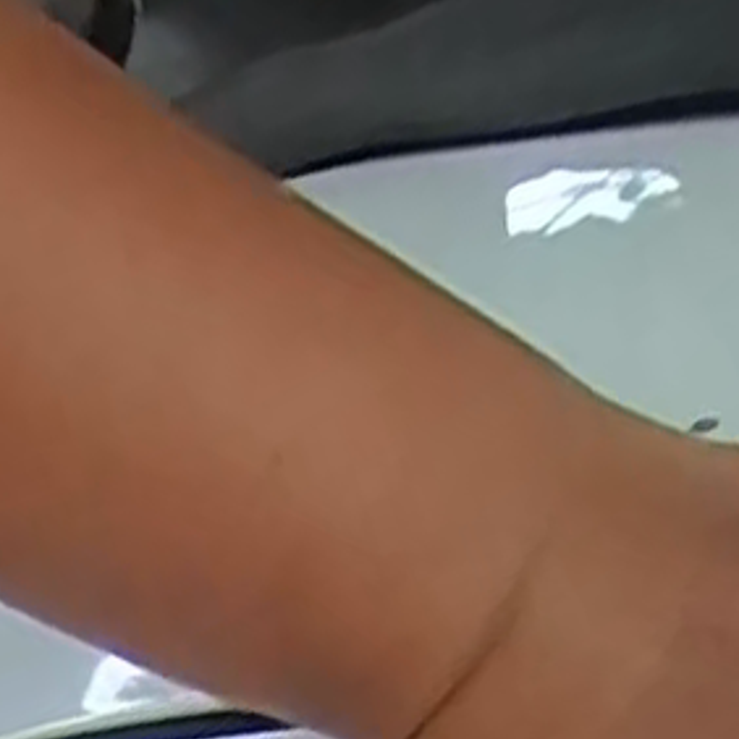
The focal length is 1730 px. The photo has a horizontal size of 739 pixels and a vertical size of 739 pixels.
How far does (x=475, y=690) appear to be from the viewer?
216 mm

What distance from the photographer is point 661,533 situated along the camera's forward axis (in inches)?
8.81

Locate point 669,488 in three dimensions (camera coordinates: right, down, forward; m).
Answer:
(0.039, 0.016, 0.228)

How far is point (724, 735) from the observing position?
0.689 feet

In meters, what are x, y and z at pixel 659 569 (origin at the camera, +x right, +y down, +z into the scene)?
(0.036, 0.025, 0.221)

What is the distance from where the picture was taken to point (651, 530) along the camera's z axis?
22.3 cm

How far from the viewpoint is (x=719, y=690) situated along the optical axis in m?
0.21

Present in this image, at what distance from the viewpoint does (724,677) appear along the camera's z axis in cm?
21.4

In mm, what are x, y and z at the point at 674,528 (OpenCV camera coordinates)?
(39, 20, 225)

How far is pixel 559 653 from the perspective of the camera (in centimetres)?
21.5

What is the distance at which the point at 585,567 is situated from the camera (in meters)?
0.22

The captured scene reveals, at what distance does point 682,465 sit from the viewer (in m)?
0.23

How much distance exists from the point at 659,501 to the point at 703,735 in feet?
0.10
